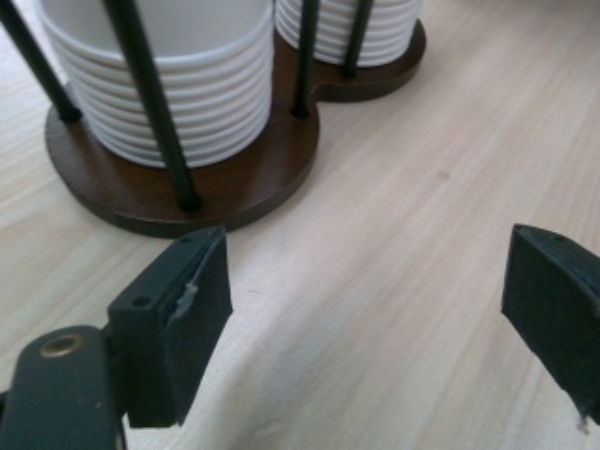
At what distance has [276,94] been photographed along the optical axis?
0.184m

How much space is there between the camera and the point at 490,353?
0.138m

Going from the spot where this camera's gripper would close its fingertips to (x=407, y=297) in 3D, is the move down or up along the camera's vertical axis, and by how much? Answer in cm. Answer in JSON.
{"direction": "down", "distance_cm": 1.9}

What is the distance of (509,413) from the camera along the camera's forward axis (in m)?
0.128

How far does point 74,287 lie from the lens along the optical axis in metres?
0.139

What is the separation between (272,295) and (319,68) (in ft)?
0.379

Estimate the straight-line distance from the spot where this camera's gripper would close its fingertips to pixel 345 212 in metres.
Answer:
0.054

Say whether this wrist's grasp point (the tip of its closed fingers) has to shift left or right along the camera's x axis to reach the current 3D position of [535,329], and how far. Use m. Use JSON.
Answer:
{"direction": "right", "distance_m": 0.033}

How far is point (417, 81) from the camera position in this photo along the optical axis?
219mm

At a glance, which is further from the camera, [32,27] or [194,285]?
[32,27]

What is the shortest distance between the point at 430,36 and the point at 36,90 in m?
0.212

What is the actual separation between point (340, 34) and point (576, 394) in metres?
0.167

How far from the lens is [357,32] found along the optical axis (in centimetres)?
17.6

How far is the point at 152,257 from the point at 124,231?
16 millimetres

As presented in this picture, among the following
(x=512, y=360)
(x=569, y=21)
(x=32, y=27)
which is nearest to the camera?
(x=512, y=360)

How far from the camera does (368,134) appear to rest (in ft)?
0.628

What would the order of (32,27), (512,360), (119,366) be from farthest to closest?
(32,27)
(512,360)
(119,366)

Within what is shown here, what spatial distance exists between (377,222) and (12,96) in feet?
0.545

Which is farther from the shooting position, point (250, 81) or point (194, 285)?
point (250, 81)

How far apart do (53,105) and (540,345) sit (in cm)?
17.9

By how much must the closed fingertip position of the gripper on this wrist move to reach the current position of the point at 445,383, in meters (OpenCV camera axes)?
(0.031, 0.045, 0.019)

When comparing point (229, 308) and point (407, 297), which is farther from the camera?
point (407, 297)

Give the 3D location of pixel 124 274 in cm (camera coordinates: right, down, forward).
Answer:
(-5.9, 1.7, 14.3)

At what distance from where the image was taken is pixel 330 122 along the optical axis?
19.3 centimetres

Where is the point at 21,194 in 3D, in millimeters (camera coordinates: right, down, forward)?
(-103, -12, 157)

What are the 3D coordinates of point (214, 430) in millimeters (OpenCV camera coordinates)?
(-24, 59, 119)

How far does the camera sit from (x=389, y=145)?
0.621 ft
